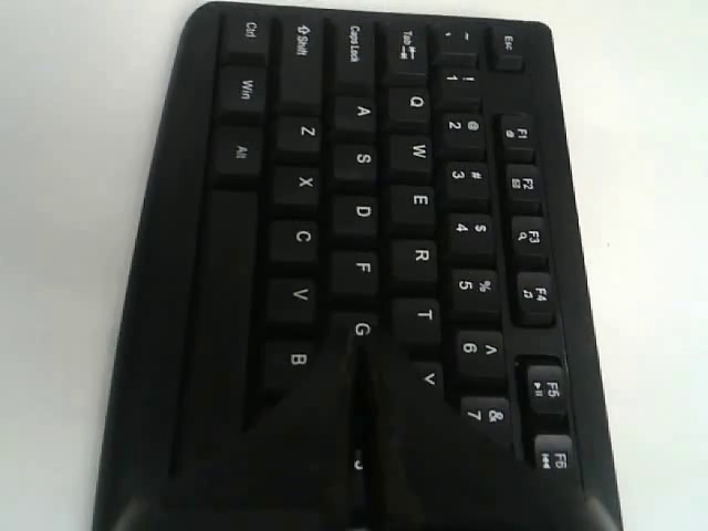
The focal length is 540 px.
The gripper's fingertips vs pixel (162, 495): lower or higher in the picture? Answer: higher
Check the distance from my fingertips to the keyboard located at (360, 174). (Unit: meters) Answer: around 0.081 m
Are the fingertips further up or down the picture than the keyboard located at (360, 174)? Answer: down
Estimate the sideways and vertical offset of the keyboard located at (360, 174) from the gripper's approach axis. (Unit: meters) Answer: right by 0.001 m, up by 0.032 m
